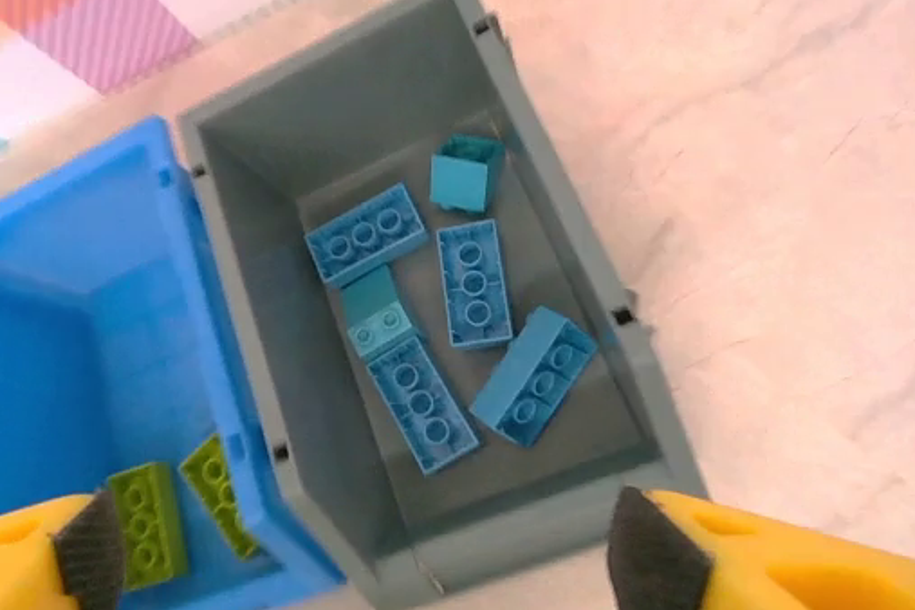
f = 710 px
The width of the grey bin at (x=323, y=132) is 15 centimeters.
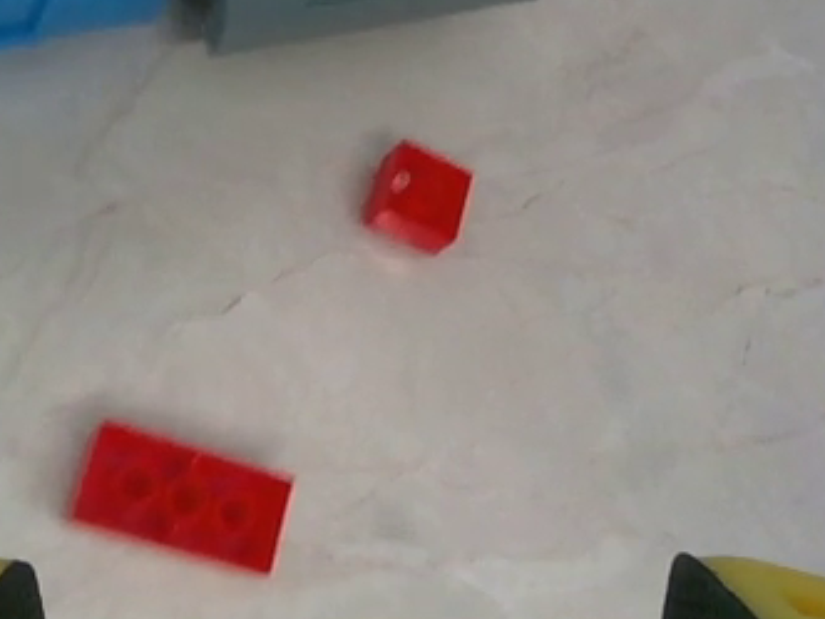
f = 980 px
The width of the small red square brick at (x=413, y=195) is 4 centimeters.
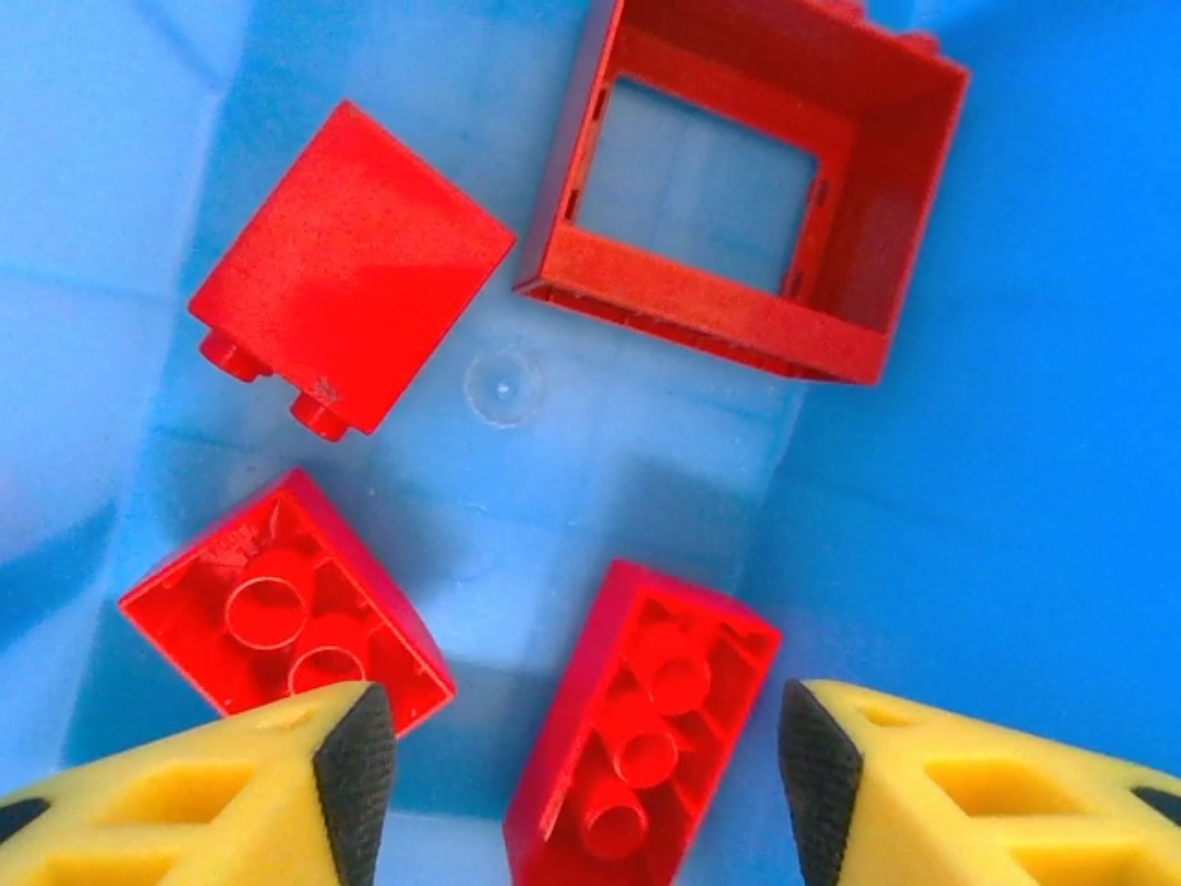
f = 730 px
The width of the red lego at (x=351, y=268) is 3 centimeters.
